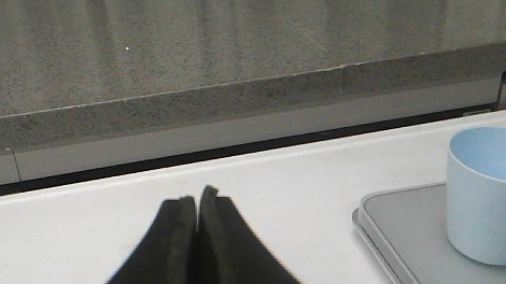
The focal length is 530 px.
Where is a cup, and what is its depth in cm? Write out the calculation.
Location: (494, 214)
Endpoints: (492, 127), (492, 264)
Span in the image = 264 - 127 = 137 px
True span: about 10.1 cm
Depth = focal length * true span / span in the image = 530 * 10.1 / 137 = 39.1 cm
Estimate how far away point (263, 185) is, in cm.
56.0
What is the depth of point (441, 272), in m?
0.39
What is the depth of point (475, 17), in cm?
70.6
